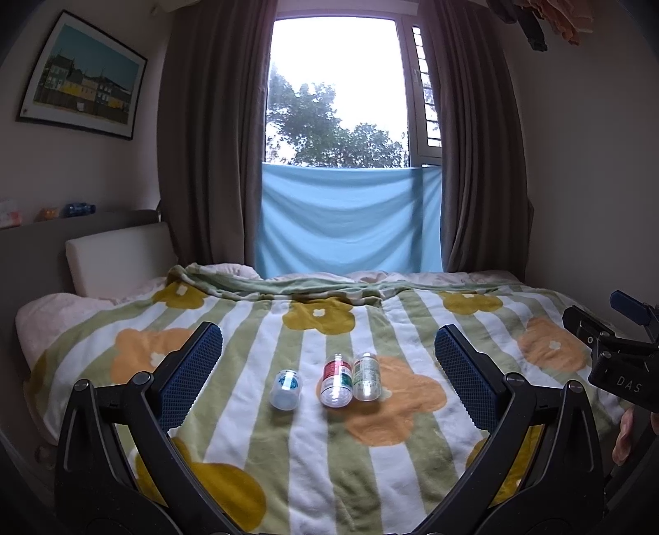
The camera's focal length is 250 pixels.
the spot at [342, 319] distance from viewpoint (cm):
81
camera depth of the spot at [309, 447] (cm):
34
measured depth of the spot at [472, 445] (cm):
29
distance from the spot at [472, 445] to the spot at [309, 447] (cm):
28
camera range to the spot at [415, 355] (cm):
61
